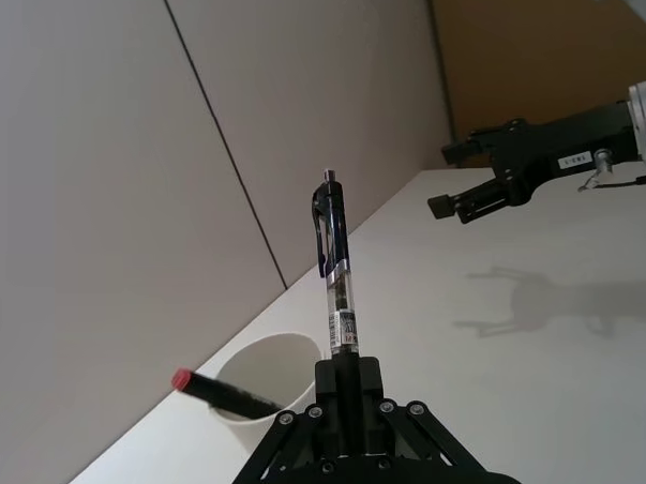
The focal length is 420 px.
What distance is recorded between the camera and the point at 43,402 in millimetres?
402

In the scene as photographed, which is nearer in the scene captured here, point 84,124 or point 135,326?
point 84,124

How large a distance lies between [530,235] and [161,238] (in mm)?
476

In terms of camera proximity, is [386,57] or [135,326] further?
[386,57]

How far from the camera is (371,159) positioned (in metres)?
0.758

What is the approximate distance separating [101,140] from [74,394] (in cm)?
25.4

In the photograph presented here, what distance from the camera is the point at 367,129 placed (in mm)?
742

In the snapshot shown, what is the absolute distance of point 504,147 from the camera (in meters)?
0.324

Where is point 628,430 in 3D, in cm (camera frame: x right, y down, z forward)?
(22.2, 13.7, 30.3)

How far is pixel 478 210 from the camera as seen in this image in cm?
33.0

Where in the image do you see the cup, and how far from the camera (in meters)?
[269, 380], 0.350 meters

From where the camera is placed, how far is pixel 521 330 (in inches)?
16.55

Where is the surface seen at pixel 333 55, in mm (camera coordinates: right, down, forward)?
(17, -297, 661)

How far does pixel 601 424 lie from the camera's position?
12.35 inches

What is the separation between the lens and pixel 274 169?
0.594 m

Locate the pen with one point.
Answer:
[335,269]

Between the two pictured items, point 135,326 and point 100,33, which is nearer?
point 100,33

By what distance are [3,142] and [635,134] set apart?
49.3 cm

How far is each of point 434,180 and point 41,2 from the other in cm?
66.7
